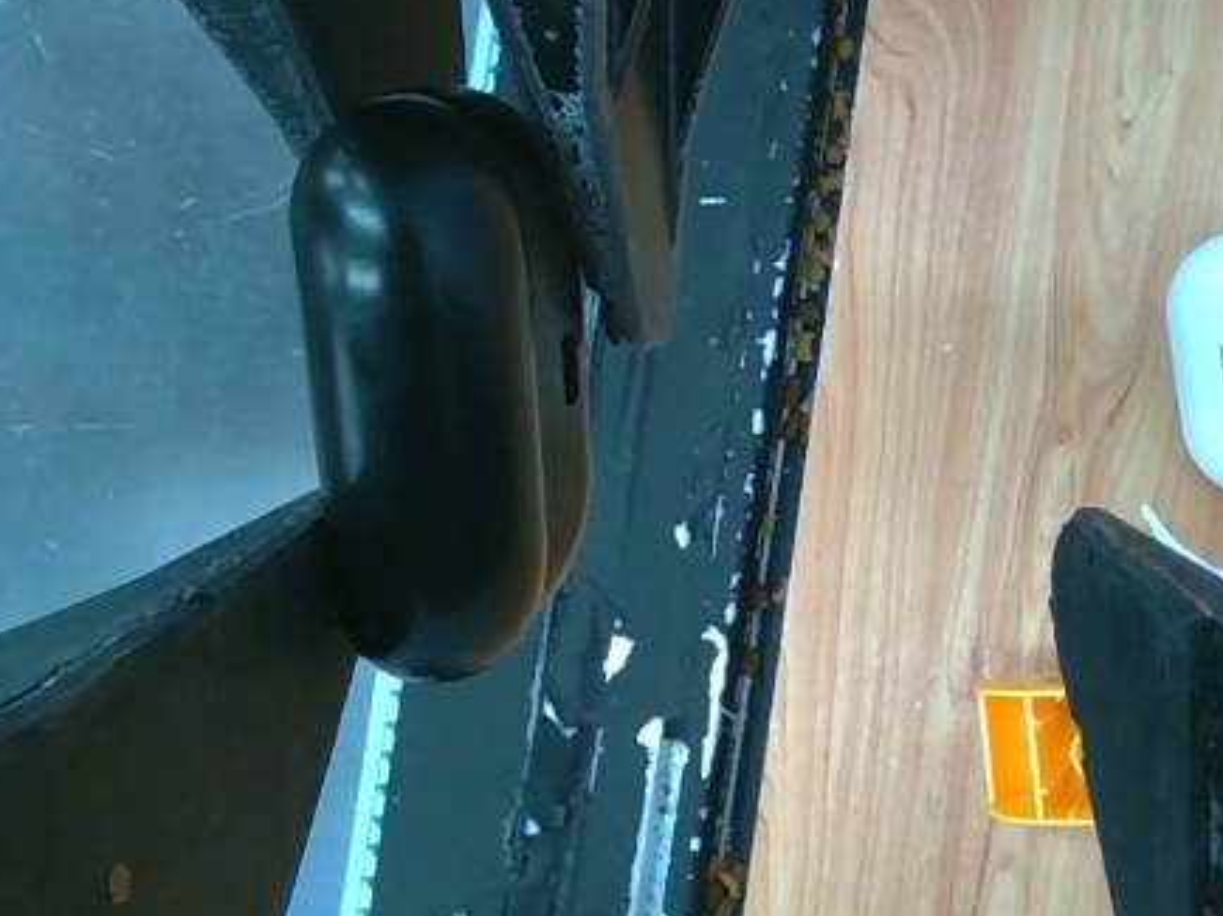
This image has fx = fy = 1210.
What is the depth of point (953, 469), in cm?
34.3
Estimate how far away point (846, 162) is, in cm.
36.5
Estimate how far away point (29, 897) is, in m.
0.079
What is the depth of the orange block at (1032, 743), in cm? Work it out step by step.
True size ≈ 3.3 cm
Edges: (1026, 682), (1041, 823)
Size in pixels = sqrt((1041 - 1026)^2 + (823 - 682)^2) = 142 px
Depth = focal length * true size / size in pixels = 1210 * 3.3 / 142 = 28.1 cm
